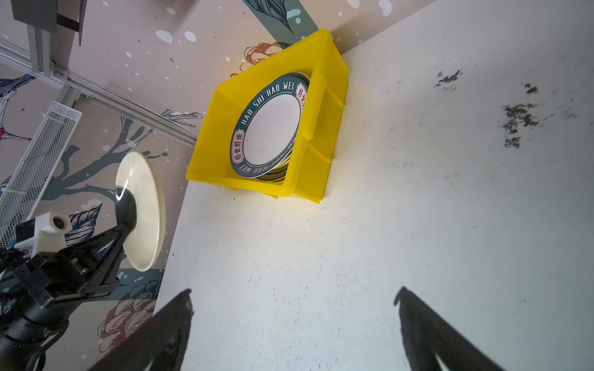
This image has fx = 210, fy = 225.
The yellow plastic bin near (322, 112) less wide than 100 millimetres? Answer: Nope.
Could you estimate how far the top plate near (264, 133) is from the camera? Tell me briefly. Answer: About 374 millimetres from the camera.
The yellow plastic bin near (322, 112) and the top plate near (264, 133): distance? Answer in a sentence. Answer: That's roughly 114 millimetres.
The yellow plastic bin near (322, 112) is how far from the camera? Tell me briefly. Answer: Somewhere near 316 millimetres.
